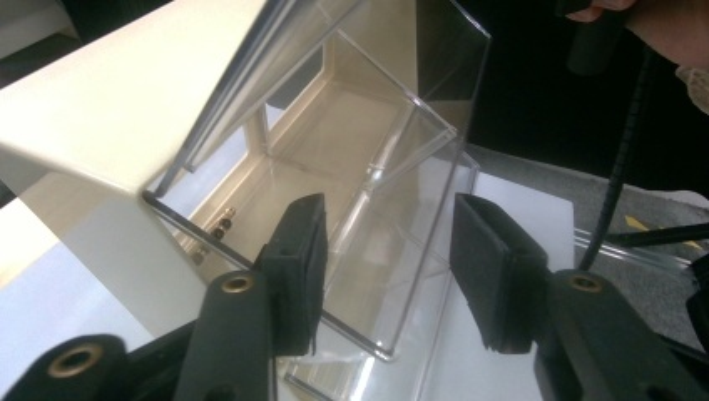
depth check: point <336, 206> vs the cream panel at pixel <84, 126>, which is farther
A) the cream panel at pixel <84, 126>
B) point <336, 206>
B

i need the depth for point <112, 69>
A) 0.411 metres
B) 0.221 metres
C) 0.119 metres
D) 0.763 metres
C

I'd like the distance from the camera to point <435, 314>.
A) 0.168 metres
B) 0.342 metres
B

